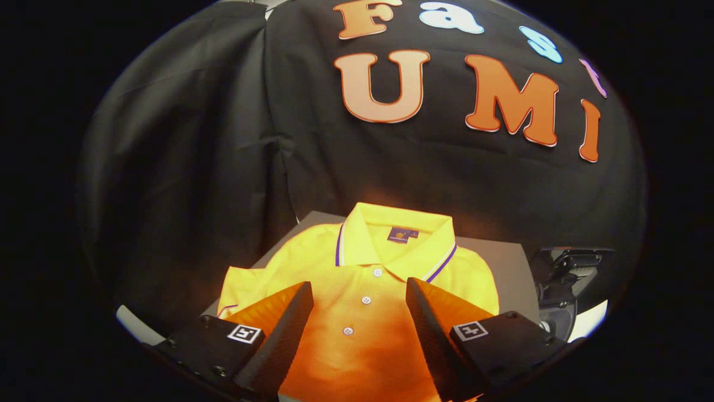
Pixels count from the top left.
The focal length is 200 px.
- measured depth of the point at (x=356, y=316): 17.4 centimetres
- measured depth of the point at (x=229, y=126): 57.7 centimetres
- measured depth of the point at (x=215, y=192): 59.7 centimetres
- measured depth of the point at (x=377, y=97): 63.3 centimetres
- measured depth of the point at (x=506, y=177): 57.3 centimetres
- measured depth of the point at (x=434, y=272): 23.1 centimetres
